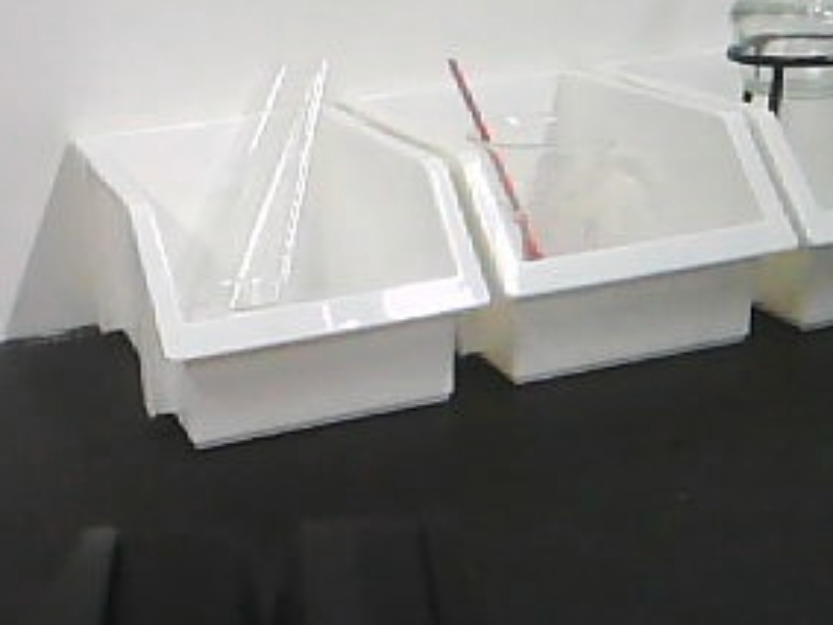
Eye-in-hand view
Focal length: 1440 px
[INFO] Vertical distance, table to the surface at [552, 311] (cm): 4
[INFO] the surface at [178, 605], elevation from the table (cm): 21
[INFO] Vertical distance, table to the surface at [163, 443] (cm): 0
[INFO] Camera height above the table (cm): 27
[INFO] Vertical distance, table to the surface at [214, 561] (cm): 21
